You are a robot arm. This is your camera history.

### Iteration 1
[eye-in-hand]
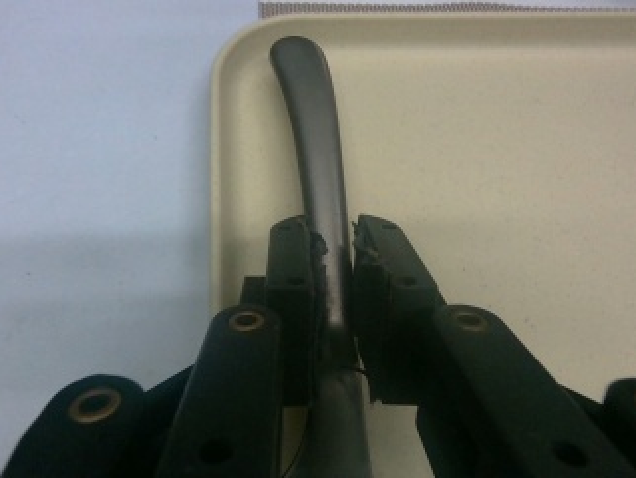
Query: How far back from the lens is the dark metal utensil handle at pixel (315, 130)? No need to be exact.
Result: 12 cm
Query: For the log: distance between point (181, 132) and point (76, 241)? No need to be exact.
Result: 5 cm
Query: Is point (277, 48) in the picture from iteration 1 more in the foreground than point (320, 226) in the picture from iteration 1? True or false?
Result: false
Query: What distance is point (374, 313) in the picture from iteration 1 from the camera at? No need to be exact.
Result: 8 cm

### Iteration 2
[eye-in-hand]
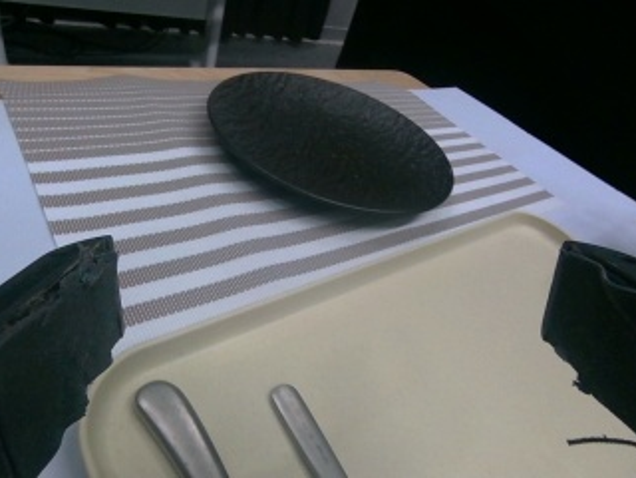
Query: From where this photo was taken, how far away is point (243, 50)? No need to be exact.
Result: 221 cm
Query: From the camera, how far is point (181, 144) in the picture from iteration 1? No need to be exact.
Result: 15 cm
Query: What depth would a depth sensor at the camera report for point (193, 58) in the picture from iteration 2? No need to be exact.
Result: 195 cm
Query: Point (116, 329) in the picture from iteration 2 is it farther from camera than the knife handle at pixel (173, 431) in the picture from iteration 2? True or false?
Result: false
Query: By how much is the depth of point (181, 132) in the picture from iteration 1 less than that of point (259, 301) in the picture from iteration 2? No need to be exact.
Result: 6 cm
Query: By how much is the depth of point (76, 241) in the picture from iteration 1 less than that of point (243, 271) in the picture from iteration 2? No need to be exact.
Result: 12 cm
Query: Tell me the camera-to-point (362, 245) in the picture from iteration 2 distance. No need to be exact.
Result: 30 cm
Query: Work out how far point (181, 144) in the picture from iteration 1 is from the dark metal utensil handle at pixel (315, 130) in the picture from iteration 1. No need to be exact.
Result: 5 cm
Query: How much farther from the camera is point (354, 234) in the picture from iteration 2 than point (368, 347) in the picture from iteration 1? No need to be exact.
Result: 22 cm
